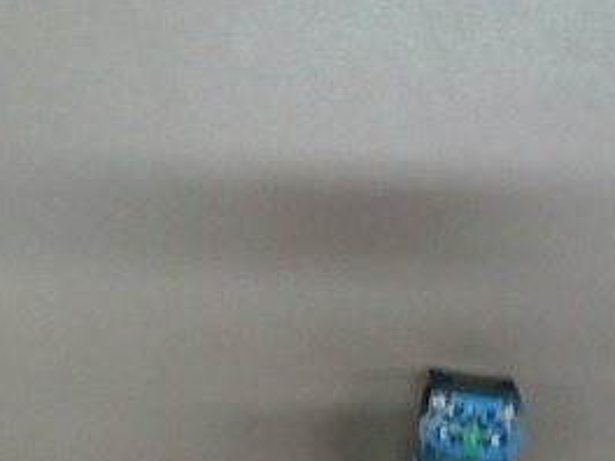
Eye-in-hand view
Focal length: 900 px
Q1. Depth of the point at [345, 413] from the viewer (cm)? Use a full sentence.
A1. From where the picture was taken, the point at [345, 413] is about 33.7 centimetres away.

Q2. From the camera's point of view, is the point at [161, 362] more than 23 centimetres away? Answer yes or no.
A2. Yes.

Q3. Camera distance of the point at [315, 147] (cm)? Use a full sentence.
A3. The distance from the camera to the point at [315, 147] comes out to 32.2 centimetres.

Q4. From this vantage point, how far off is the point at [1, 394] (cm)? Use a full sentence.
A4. The range from the camera to the point at [1, 394] is 35.0 centimetres.

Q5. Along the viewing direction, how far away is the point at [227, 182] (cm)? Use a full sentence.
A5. The point at [227, 182] is at a depth of 32.7 centimetres.

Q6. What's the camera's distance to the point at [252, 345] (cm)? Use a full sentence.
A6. The distance from the camera to the point at [252, 345] is 33.6 centimetres.

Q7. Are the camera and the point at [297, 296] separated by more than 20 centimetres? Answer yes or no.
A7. Yes.

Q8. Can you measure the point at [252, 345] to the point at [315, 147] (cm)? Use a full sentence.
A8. From the point at [252, 345] to the point at [315, 147] it is 7.6 centimetres.

